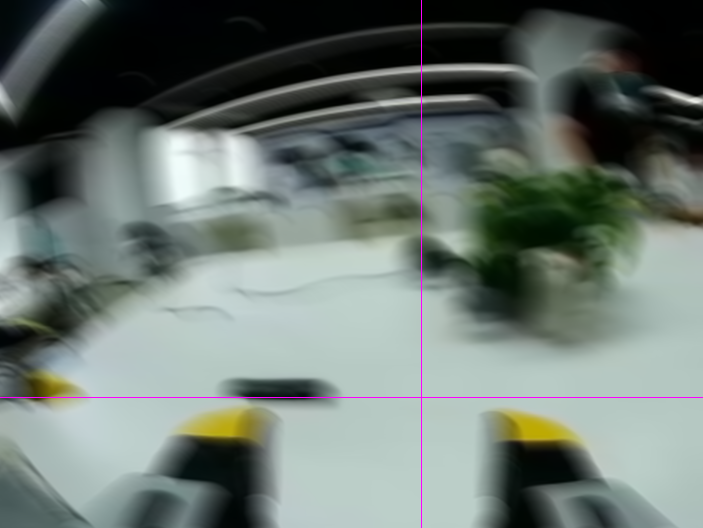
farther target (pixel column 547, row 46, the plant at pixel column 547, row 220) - pixel column 547, row 46
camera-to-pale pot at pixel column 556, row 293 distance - 0.42 m
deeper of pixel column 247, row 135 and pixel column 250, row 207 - pixel column 247, row 135
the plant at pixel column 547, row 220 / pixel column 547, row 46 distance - 2.71 m
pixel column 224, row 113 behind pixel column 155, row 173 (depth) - 0.70 m
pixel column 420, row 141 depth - 4.34 m
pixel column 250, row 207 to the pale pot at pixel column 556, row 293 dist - 3.13 m
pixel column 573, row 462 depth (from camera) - 0.06 m
